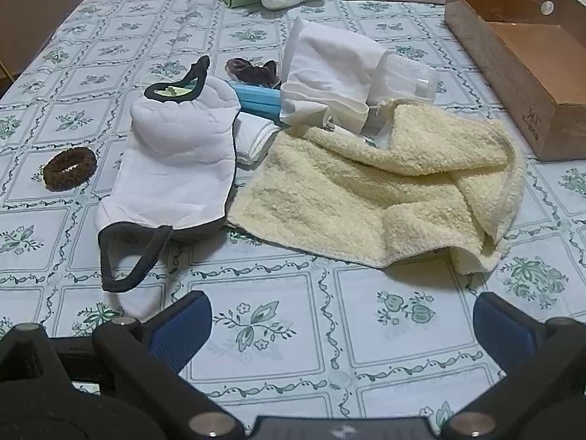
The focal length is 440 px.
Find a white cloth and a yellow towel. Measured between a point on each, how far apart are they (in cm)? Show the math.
White cloth: at (178, 167), depth ≈ 35.3 cm
Yellow towel: at (445, 183), depth ≈ 31.3 cm
Offset in the image plane ≈ 21.2 cm
Depth offset = 35.3 − 31.3 = 4.0 cm
Straight-line distance = √(offset in the image plane² + depth offset²) = √(21.2² + 4.0²) = 21.6 cm
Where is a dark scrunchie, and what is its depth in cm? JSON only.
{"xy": [72, 167], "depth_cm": 35.5}
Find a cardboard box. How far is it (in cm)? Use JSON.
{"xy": [578, 89], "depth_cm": 49.0}
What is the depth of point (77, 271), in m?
0.283
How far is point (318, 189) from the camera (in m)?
0.334
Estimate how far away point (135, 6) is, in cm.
66.9
